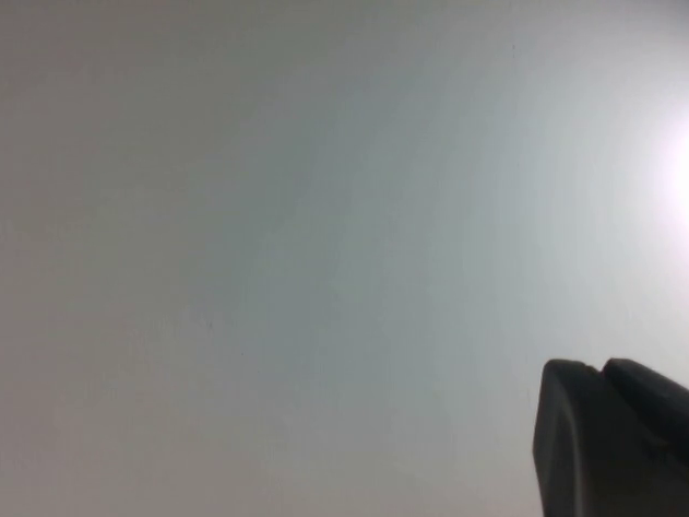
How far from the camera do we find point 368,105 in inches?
22.67

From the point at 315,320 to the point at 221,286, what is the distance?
0.08 m

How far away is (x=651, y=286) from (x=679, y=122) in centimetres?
16.8

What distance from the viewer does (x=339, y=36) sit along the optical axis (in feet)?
1.88

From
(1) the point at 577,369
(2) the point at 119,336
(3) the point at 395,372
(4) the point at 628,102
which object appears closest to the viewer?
(1) the point at 577,369

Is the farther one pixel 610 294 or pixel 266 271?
pixel 610 294

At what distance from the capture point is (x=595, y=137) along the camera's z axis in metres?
0.64

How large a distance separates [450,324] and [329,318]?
0.368 feet

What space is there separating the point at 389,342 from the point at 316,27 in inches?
10.82

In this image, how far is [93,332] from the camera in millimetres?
498

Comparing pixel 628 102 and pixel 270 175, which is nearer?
pixel 270 175

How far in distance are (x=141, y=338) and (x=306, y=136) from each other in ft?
0.69

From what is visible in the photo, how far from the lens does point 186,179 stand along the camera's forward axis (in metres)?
0.53

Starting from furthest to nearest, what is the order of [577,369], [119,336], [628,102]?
[628,102], [119,336], [577,369]

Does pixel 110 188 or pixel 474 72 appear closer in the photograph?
pixel 110 188

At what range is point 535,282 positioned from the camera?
614 millimetres

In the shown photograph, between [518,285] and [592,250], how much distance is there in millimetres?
87

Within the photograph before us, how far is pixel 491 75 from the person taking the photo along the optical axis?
0.61m

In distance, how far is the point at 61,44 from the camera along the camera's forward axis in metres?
0.50

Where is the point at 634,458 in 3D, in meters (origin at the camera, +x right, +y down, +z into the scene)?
(0.035, 0.024, 0.080)

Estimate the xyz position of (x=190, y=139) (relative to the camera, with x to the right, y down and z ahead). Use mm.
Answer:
(-122, -94, 527)

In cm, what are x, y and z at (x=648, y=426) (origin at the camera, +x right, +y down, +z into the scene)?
(4.0, 2.2, 8.8)

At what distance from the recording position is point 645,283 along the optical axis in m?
0.65
